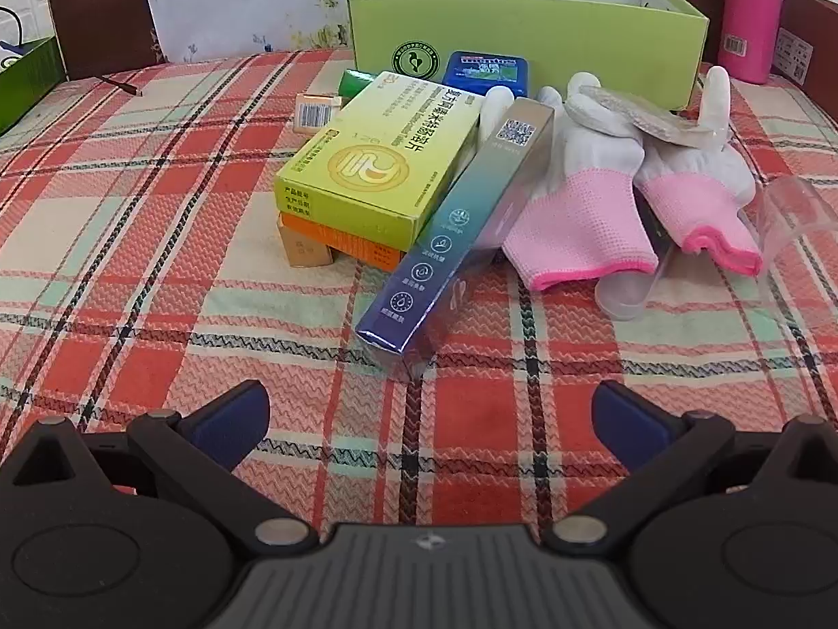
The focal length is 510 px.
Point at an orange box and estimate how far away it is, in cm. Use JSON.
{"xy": [369, 250], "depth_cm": 22.5}
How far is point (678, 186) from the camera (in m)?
0.245
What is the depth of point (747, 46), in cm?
41.9
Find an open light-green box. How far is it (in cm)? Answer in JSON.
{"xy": [526, 26], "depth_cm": 33.9}
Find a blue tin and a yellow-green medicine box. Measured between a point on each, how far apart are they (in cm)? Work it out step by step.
Blue tin: pixel (486, 73), depth ≈ 30.3 cm
Yellow-green medicine box: pixel (379, 152), depth ≈ 22.8 cm
Difference across the image ≈ 9.0 cm
Depth difference = 30.3 − 22.8 = 7.5 cm
Distance = √(difference across the image² + depth difference²) = √(9.0² + 7.5²) = 11.7 cm
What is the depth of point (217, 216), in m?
0.298
